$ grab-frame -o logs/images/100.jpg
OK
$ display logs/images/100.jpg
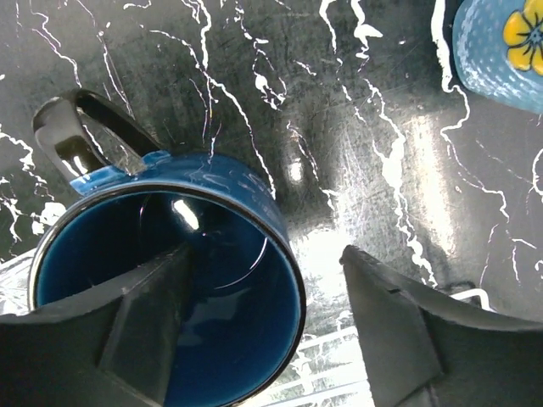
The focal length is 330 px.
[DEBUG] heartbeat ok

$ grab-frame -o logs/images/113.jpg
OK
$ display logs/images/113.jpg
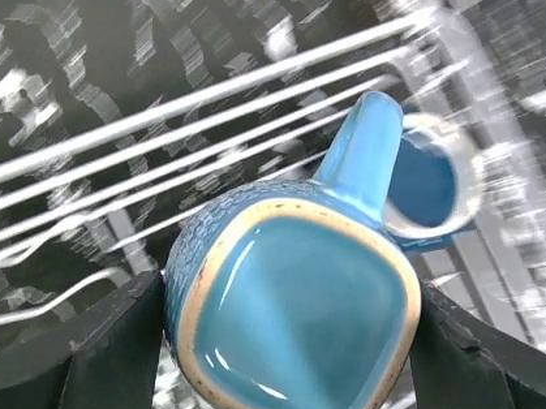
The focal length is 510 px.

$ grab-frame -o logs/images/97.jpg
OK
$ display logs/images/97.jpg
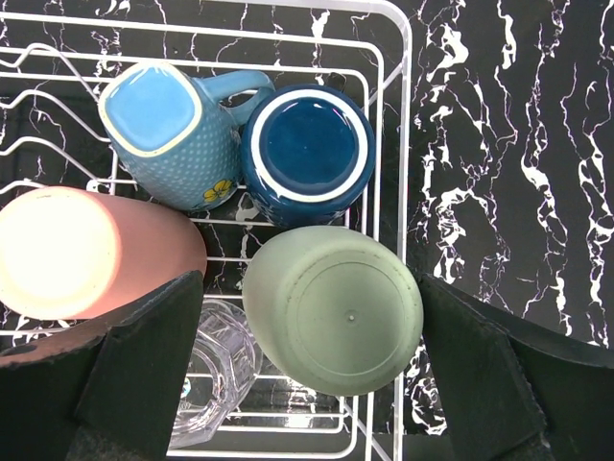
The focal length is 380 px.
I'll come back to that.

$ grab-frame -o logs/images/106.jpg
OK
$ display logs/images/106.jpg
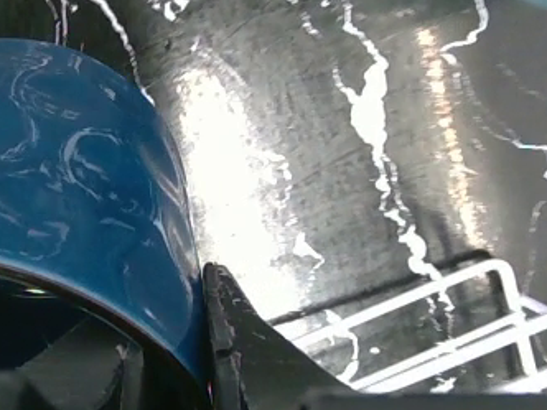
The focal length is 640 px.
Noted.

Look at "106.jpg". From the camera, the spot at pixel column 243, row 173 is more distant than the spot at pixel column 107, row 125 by 9.6 centimeters.
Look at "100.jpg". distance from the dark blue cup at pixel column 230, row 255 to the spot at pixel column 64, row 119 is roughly 10.0 centimeters
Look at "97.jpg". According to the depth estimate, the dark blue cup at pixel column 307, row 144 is 22.8 centimeters from the camera.
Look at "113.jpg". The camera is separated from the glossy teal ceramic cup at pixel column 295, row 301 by 11.1 centimeters.
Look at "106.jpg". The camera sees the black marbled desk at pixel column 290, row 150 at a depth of 21.7 centimeters.
